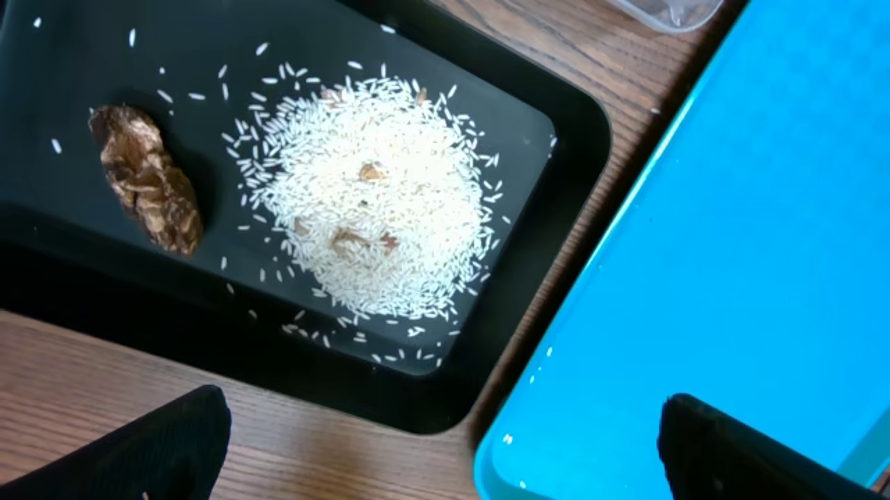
hmm, the black tray @ column 91, row 279... left of my hand or right?

Left.

How far forward must the end effector still travel before its fingertips draw level with the black tray @ column 91, row 279 (meters)? Roughly is fine.

0.12 meters.

